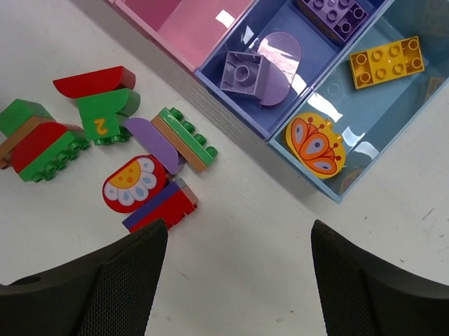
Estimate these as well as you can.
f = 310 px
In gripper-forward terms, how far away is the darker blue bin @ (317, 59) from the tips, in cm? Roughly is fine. That'd be 20 centimetres.
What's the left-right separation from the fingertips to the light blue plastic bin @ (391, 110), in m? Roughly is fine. For the light blue plastic bin @ (391, 110): 0.14 metres right.
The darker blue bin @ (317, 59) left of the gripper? no
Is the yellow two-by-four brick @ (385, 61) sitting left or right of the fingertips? Should be right.
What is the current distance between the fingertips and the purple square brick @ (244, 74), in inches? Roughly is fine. Close to 6 inches.
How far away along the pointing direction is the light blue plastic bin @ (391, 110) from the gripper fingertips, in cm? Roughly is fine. Approximately 16 centimetres.
